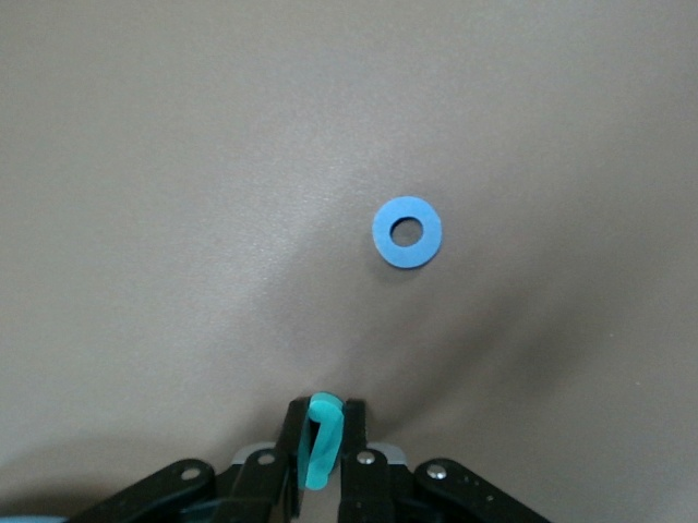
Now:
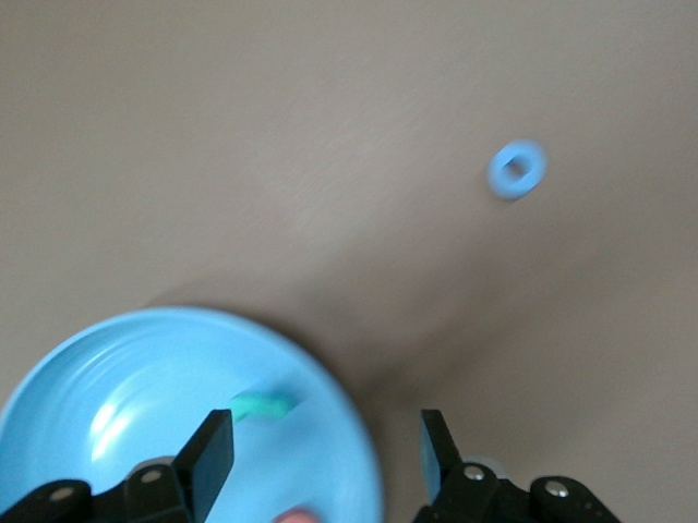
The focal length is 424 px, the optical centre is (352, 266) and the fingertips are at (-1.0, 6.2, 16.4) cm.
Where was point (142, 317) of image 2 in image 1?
out of view
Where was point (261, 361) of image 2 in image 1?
out of view
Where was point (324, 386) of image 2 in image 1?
out of view
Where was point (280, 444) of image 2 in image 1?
out of view
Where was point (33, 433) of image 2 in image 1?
out of view
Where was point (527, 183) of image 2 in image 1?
[423, 250]
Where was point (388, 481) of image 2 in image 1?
out of view
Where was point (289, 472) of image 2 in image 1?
out of view
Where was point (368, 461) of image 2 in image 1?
out of view
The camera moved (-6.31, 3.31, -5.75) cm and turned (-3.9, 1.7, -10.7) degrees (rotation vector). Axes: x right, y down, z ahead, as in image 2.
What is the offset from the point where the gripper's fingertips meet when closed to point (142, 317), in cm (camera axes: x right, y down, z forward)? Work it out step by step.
Match in image 1: out of view, so can't triangulate
Depth ≈ 20.5 cm
Right of the camera = (x − centre x) × depth / focal length = (142 − 352) × 20.5 / 424 = -10.2 cm
Down from the camera = (y − centre y) × depth / focal length = (317 − 266) × 20.5 / 424 = 2.5 cm
Offset = (right, down, depth) − fingertips = (-10.2, 2.5, 20.5) − (-1.0, 6.2, 16.4) = (-9.2, -3.7, 4.1) cm
If I closed now, would that point be between the fingertips? no
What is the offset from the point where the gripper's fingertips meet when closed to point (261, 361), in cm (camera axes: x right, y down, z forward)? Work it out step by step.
Match in image 1: out of view, so can't triangulate
Depth ≈ 21.4 cm
Right of the camera = (x − centre x) × depth / focal length = (261 − 352) × 21.4 / 424 = -4.6 cm
Down from the camera = (y − centre y) × depth / focal length = (361 − 266) × 21.4 / 424 = 4.8 cm
Offset = (right, down, depth) − fingertips = (-4.6, 4.8, 21.4) − (-1.0, 6.2, 16.4) = (-3.6, -1.4, 5.0) cm
If I closed now, would that point be between the fingertips? no
